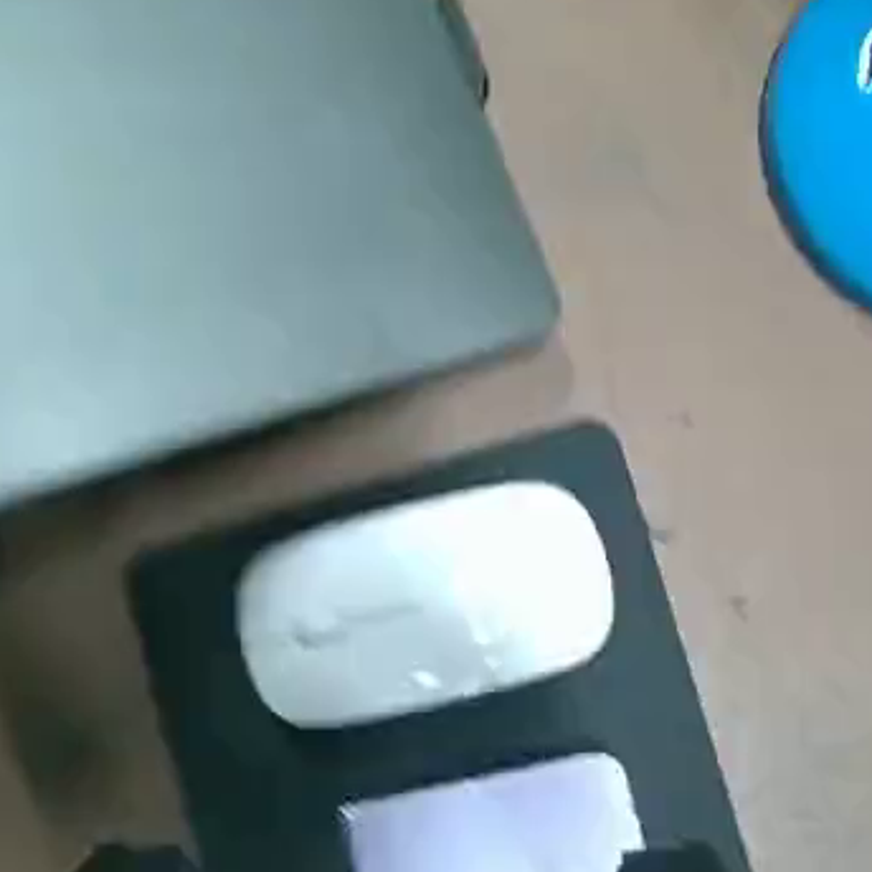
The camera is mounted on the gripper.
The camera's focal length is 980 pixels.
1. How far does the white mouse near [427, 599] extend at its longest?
4.4 in.
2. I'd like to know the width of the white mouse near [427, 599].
2.3 in.
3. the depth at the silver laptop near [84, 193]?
10.0 in.
